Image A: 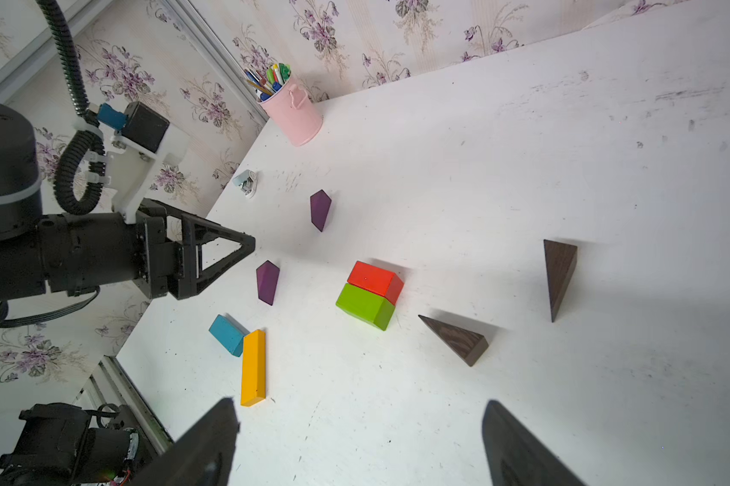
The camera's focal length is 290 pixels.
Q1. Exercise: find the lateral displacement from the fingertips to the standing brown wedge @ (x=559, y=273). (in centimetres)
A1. 17.9 centimeters to the right

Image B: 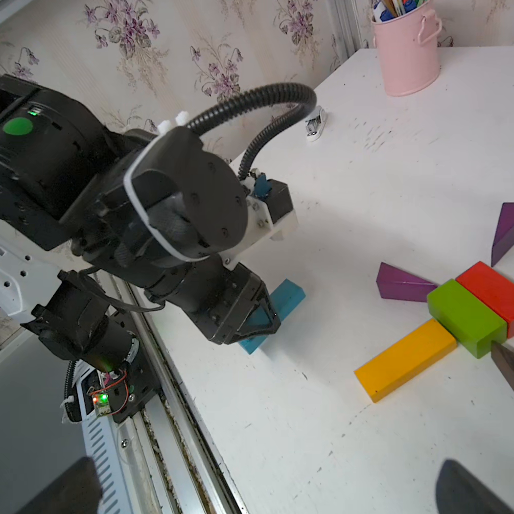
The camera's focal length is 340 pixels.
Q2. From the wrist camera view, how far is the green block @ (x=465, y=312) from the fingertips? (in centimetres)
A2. 27.8 centimeters

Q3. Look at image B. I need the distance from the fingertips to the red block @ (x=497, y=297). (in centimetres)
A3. 29.2 centimeters

